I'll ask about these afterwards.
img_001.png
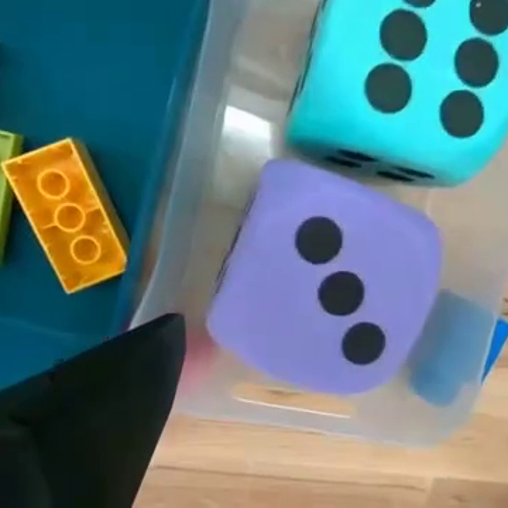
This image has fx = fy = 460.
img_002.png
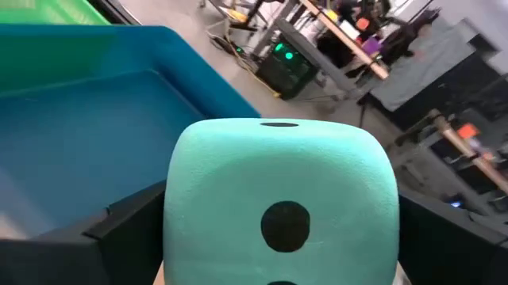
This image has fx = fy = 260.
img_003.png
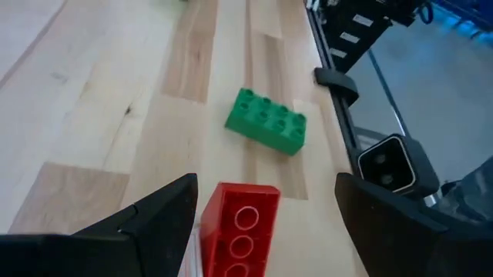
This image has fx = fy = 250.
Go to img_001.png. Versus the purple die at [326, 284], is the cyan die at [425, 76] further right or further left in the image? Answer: Right.
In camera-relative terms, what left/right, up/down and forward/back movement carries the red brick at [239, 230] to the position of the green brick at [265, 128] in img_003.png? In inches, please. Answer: Right by 0.7 inches; up by 2.2 inches; forward by 2.8 inches.
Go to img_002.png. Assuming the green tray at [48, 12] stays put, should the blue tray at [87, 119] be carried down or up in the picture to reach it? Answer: Up.
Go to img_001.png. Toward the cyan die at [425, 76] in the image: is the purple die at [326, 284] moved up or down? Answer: Up.
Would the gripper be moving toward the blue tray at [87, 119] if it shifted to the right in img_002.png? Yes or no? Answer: No.
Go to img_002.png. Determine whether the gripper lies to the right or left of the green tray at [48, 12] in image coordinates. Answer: Right.
